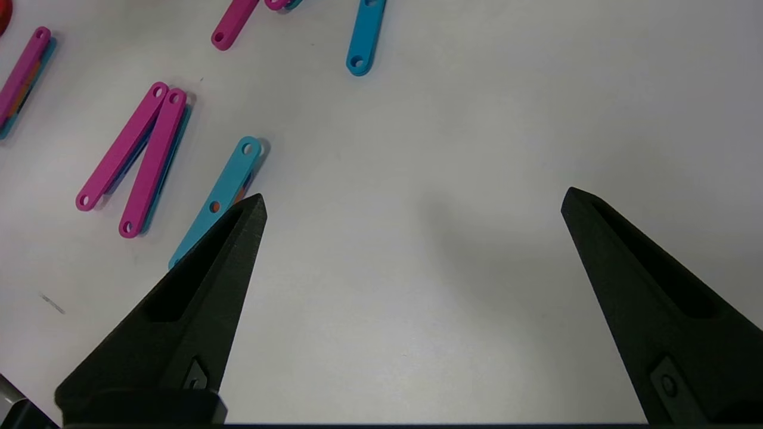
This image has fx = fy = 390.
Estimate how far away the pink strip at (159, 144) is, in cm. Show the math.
Actual size ≈ 12.8 cm
Opposite edges: (127, 237), (179, 89)
Apparent size = sqrt((179 - 127)^2 + (237 - 89)^2) = 157 px
Distance = focal length * actual size / apparent size = 390 * 12.8 / 157 = 31.8 cm
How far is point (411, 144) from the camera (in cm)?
26.8
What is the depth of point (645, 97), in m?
0.23
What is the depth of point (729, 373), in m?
0.07
